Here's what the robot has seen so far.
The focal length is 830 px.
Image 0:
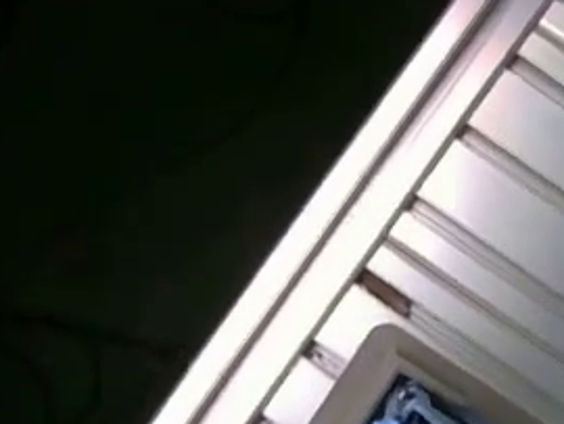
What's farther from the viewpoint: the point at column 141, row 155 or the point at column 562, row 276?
Probably the point at column 141, row 155.
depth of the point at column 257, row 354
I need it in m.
It's roughly 0.37 m from the lens.
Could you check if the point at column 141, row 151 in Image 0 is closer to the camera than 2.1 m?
yes
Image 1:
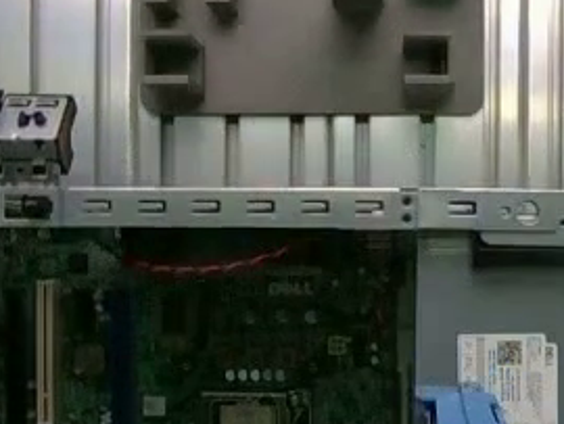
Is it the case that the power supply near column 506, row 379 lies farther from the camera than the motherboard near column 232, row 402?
no
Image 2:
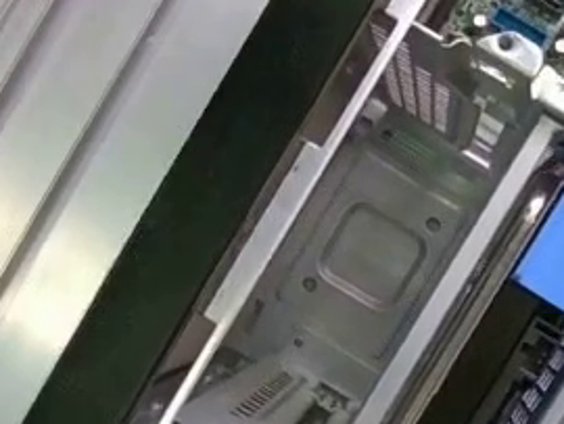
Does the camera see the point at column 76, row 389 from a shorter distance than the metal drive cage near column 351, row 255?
yes
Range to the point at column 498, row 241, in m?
Maybe 0.19 m.
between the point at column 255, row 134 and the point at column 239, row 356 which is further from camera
That's the point at column 239, row 356.
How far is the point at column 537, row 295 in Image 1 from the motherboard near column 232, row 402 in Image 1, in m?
0.22 m or so.
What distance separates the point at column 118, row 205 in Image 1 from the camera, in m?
It's 0.35 m away.
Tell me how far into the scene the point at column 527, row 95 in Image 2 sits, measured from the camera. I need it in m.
Its depth is about 0.19 m.
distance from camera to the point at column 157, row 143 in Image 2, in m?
Close to 0.37 m.
